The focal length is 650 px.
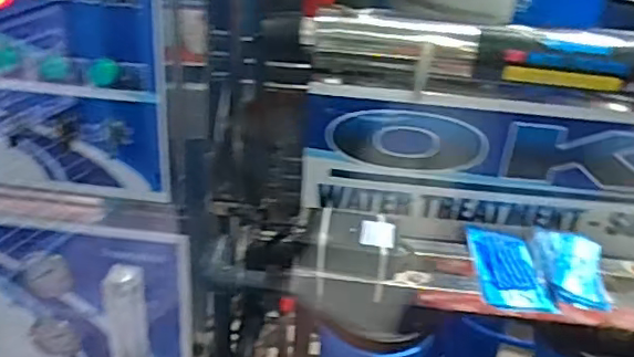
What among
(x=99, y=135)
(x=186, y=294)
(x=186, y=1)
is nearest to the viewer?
(x=186, y=1)

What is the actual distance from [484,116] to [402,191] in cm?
12.5

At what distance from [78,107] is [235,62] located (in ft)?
1.693

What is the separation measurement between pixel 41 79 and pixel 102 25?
0.089 meters

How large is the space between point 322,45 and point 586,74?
25.7cm

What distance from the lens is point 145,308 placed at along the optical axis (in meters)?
0.796

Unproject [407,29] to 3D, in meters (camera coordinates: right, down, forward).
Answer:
(0.087, -0.143, 0.623)

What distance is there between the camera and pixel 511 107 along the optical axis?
661mm

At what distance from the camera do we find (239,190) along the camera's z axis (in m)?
1.274

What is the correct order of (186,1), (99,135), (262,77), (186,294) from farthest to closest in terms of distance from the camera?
(262,77), (186,294), (99,135), (186,1)

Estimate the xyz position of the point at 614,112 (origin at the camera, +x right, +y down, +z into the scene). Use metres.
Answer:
(0.296, -0.066, 0.649)

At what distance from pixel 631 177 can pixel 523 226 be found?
0.121 m

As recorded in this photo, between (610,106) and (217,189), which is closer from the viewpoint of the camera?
(610,106)

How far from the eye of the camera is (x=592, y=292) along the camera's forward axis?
0.631m

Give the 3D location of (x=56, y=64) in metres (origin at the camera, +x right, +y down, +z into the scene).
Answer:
(-0.263, -0.115, 0.652)

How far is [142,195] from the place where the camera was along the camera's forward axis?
734 mm

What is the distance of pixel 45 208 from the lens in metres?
0.756

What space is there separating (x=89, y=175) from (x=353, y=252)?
0.347 m

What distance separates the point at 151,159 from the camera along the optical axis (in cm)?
70.7

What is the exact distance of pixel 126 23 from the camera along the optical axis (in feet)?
2.085

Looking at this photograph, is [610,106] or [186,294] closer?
[610,106]

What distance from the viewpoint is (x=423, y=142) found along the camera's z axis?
2.279ft

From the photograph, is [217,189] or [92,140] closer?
[92,140]
